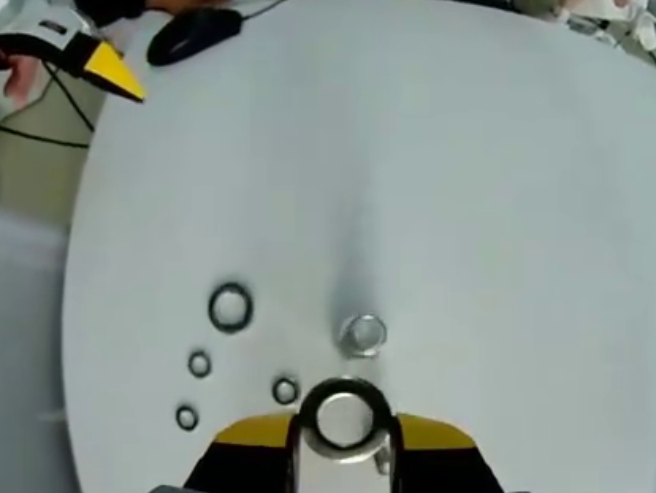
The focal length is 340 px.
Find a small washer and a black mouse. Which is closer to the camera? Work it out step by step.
Small washer: at (230, 306), depth ≈ 22.7 cm
Black mouse: at (198, 29), depth ≈ 26.5 cm
Comparison: 22.7 < 26.5
Answer: small washer
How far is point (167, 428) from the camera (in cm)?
20.6
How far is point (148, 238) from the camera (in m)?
0.24
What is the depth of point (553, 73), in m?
0.28
